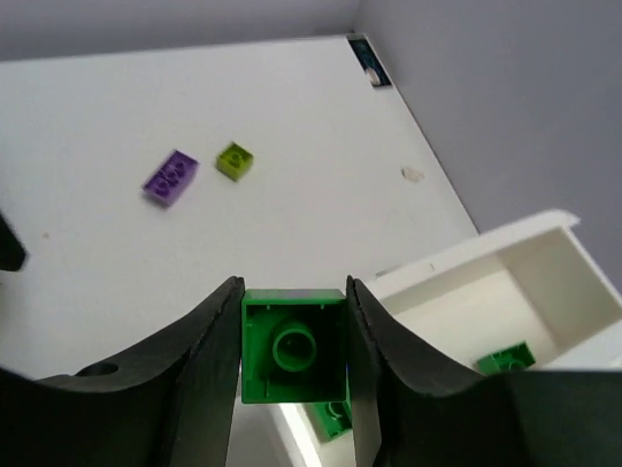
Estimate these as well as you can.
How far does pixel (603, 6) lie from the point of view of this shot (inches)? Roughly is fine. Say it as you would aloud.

Fifteen inches

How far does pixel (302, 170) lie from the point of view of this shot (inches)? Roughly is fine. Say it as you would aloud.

Twenty-two inches

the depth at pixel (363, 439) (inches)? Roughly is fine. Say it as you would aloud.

Four inches

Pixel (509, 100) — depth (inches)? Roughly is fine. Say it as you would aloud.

Twenty inches

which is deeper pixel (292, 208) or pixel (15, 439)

Pixel (292, 208)

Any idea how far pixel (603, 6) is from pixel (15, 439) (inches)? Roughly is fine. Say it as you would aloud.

Twenty inches

